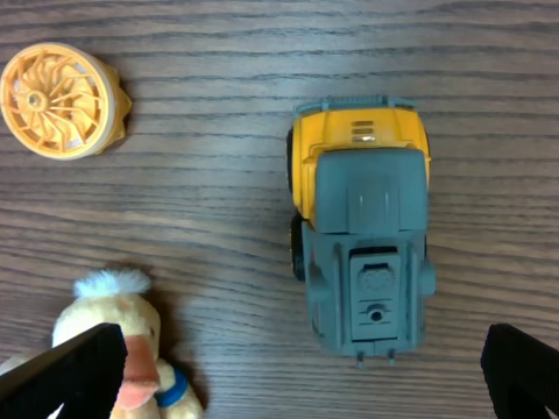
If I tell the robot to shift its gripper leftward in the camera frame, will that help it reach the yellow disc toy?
yes
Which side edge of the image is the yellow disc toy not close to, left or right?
right
